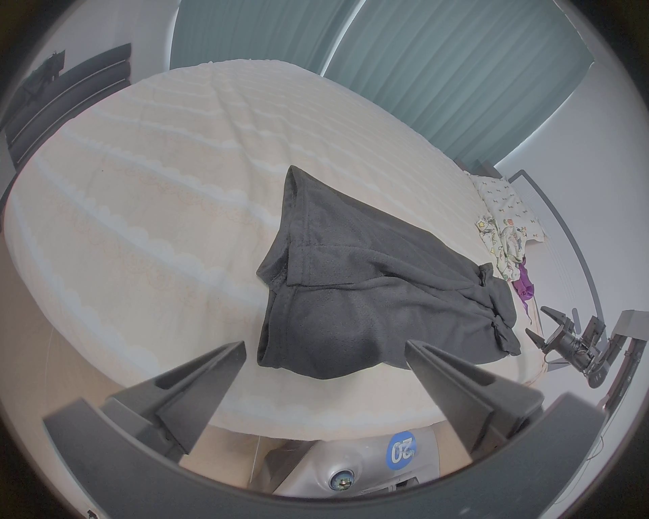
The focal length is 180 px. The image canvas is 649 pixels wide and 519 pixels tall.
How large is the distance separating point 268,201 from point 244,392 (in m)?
0.167

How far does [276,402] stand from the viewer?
98 mm

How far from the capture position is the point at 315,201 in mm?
162

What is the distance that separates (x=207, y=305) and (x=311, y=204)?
0.121 m

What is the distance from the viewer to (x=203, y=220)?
133mm

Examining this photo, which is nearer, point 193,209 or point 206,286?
point 206,286

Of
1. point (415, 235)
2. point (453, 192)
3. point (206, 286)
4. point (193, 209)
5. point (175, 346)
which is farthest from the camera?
point (453, 192)

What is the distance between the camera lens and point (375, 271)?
0.155m

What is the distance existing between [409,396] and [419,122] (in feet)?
5.875

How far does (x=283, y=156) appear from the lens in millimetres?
215

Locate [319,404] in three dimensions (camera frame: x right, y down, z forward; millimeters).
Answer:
(-3, 108, 108)

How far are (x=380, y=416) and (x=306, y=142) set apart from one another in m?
0.370

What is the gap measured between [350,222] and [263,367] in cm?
14.2

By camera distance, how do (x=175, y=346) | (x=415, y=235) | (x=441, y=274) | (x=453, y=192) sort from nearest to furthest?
(x=175, y=346), (x=441, y=274), (x=415, y=235), (x=453, y=192)

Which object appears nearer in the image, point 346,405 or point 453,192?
point 346,405

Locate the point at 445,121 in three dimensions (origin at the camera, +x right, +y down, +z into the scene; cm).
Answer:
(103.4, -117.7, 105.1)

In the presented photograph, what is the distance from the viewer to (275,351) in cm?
11.0

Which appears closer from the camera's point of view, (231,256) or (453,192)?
(231,256)

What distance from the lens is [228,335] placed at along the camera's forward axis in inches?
4.16

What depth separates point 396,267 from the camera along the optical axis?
0.161m

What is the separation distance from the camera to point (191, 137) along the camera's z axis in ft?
0.545

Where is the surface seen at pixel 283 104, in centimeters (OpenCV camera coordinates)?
(-9.2, -34.9, 30.8)

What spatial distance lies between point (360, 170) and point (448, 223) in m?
0.262
